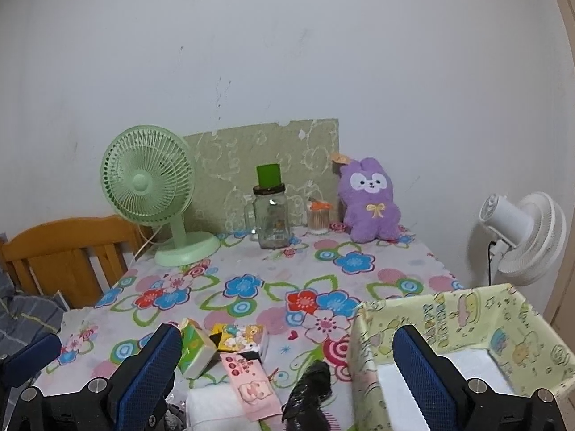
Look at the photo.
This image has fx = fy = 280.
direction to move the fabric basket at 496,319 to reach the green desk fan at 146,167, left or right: left
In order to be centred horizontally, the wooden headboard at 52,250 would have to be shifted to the right.
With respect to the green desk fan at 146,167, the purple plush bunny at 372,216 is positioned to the right in the frame.
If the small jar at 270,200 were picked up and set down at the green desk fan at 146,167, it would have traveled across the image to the left.
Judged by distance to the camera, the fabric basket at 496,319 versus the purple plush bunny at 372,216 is closer.
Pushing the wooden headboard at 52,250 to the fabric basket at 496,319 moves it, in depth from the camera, closer
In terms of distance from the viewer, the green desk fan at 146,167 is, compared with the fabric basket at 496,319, farther.
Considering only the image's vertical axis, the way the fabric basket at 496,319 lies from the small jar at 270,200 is down.
